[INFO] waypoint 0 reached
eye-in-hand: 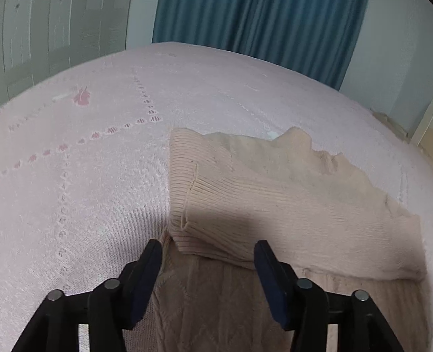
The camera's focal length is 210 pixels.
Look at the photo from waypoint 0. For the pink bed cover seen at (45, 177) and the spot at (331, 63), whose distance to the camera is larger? The spot at (331, 63)
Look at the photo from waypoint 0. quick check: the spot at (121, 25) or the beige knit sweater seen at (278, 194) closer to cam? The beige knit sweater seen at (278, 194)
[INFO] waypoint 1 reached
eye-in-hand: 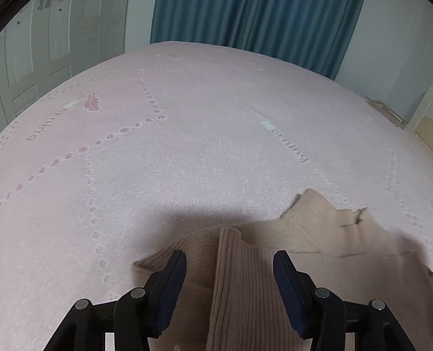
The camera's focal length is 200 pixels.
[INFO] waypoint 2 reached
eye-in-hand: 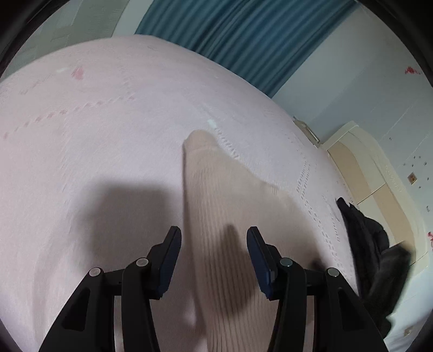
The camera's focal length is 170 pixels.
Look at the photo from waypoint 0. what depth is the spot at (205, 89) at 44.3 cm
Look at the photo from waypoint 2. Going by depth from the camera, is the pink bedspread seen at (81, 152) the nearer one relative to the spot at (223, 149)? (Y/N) Y
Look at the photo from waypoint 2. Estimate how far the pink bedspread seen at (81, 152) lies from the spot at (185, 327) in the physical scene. 24.2 cm
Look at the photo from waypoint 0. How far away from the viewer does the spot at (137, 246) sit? 14.8 cm
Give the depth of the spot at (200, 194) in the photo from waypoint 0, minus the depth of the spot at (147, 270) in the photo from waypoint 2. 9.5 cm
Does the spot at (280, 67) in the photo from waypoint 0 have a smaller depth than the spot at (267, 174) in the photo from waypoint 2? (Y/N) N
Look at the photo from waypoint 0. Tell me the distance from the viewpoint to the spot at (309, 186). 23.5 cm
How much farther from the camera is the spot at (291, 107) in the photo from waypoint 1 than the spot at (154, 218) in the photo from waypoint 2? 29.5 cm
